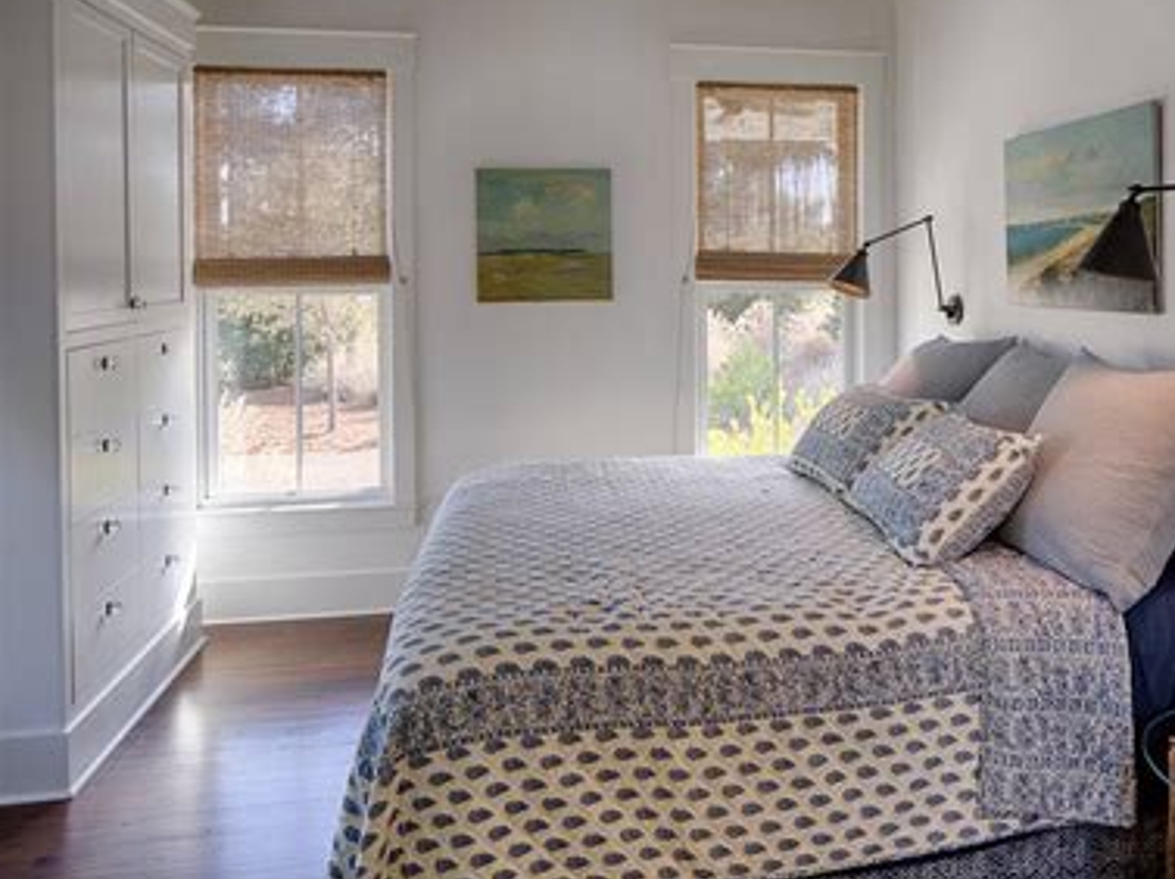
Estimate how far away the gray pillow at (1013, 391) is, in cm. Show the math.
Edges: (1040, 342), (987, 425)
True span ~ 26.6 cm
Apparent span = sqrt((1040 - 987)**2 + (425 - 342)**2) = 98 px
Focal length ~ 1130 px
Depth = focal length * true span / apparent span = 1130 * 26.6 / 98 = 306.7 cm
